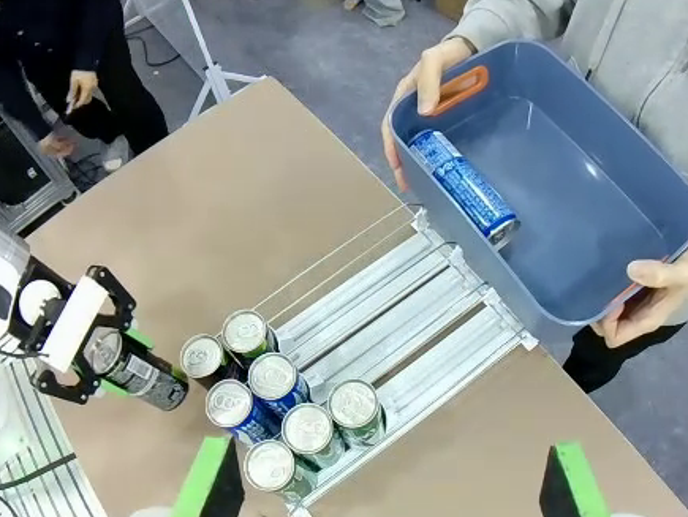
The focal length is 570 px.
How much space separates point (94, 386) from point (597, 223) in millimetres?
549

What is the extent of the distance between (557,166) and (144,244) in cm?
61.3

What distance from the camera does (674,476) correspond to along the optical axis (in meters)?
1.374

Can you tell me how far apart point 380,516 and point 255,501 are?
0.156 meters

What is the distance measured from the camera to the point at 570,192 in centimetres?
58.8

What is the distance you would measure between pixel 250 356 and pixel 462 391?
266mm

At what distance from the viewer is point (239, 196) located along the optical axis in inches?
34.60

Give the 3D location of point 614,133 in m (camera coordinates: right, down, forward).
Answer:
(0.281, -0.135, 0.542)

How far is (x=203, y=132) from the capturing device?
3.142ft

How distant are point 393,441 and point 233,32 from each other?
2248 mm

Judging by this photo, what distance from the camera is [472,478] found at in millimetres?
636

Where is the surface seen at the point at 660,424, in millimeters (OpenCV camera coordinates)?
(935, 485, 1455)

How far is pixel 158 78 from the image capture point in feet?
7.645

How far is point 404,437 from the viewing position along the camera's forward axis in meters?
0.670

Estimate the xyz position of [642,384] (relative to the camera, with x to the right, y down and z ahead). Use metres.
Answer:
(0.897, 0.373, 1.519)

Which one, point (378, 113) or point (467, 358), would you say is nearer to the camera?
point (467, 358)

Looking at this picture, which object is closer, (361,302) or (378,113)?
(361,302)

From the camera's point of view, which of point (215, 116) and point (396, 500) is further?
point (215, 116)

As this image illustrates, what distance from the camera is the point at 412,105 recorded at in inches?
23.48

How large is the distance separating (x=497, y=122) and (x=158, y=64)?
7.008ft

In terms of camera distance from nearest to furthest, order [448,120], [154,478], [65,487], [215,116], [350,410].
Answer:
[350,410] → [448,120] → [154,478] → [65,487] → [215,116]

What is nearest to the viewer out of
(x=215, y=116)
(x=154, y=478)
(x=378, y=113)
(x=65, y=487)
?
(x=154, y=478)

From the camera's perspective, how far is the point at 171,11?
1957 millimetres
